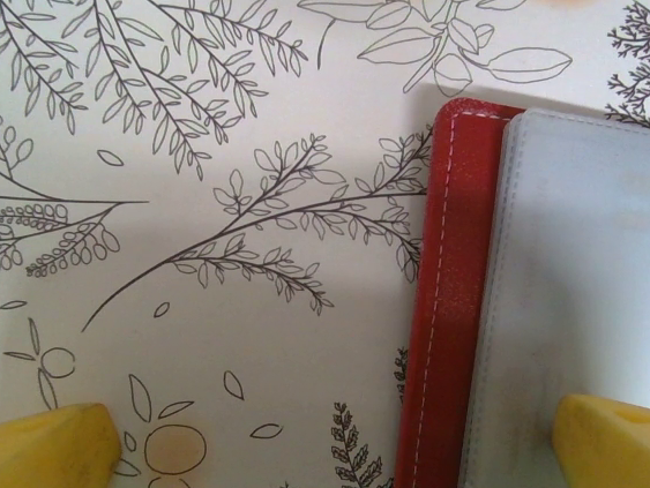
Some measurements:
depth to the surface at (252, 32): 99 mm.
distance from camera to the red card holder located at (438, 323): 95 mm.
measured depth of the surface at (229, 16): 99 mm.
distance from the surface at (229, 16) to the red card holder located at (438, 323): 80 mm.
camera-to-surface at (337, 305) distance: 99 mm.
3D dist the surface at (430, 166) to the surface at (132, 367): 77 mm.
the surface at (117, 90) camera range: 96 mm.
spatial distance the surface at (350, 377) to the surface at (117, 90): 80 mm.
